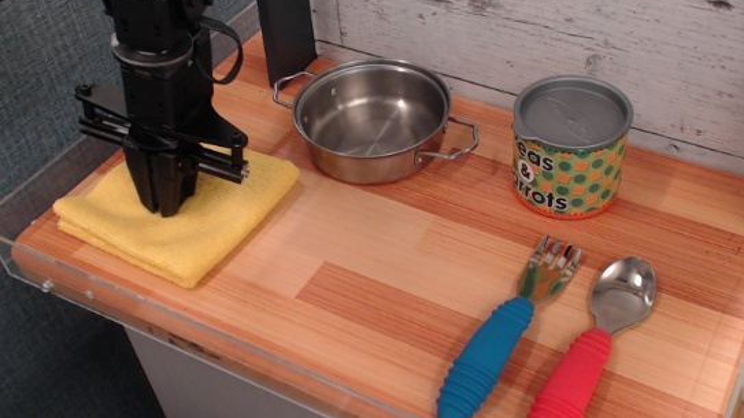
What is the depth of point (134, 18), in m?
0.411
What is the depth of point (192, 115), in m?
0.465
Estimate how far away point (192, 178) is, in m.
0.501
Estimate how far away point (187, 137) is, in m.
0.454
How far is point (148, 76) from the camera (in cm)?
43.2
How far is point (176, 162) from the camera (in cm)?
46.2
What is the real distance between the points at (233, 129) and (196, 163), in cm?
3.1
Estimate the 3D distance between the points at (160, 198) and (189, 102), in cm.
7.4
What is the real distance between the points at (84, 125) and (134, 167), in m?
0.040
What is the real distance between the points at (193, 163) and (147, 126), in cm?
3.3
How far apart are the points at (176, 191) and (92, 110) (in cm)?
6.6
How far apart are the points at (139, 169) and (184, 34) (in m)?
0.085
